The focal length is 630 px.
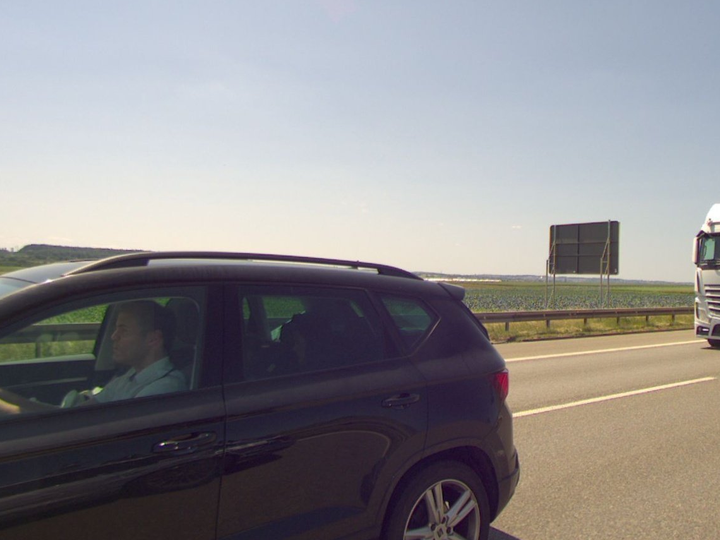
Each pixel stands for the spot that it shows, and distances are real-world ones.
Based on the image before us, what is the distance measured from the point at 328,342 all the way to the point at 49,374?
3.83 feet

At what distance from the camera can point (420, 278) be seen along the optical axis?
10.2 ft

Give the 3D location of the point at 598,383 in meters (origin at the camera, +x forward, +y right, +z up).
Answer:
(9.28, 3.67, -1.68)

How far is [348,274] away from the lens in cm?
291

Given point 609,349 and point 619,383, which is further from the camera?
point 609,349

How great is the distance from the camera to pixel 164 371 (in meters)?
3.76

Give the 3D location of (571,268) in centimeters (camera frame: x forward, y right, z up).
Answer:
(2507, 875, 7)

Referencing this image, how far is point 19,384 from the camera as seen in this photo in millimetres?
2522

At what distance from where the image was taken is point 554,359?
40.9 ft

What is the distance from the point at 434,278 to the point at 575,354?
11.2m

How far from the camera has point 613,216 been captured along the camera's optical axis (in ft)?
76.5

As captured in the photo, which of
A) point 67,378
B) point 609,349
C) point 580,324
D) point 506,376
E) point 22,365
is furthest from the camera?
point 580,324

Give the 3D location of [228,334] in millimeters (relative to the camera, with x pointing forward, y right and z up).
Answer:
(2467, -495, -239)

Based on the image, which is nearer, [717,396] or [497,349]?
[717,396]

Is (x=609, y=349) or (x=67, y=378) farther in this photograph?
(x=609, y=349)

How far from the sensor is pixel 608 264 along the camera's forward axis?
23523mm

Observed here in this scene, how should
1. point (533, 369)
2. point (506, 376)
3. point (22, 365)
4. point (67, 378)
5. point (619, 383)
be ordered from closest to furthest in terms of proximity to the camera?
point (67, 378) < point (22, 365) < point (619, 383) < point (506, 376) < point (533, 369)

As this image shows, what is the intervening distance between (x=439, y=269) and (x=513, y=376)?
7294mm

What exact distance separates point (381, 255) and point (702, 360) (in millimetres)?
11560

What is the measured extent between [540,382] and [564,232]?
56.5 ft

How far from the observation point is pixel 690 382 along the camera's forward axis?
30.3 feet

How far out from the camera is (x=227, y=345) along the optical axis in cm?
244

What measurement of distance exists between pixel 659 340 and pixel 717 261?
8.92 feet
